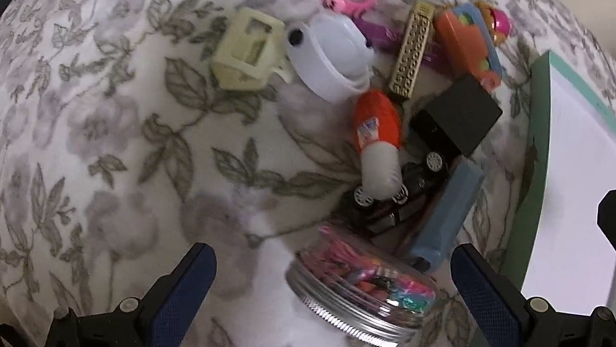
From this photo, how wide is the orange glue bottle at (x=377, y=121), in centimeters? It's about 2.3 centimeters across.
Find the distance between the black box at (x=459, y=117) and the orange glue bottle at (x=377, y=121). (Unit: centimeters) The distance is about 5.7 centimeters.
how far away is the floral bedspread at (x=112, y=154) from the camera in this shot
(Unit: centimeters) Its depth is about 15.2 centimeters.
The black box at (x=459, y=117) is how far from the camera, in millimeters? I'd estimate 158 millimeters.
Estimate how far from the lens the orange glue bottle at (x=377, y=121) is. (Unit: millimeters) 146 millimeters from the camera.
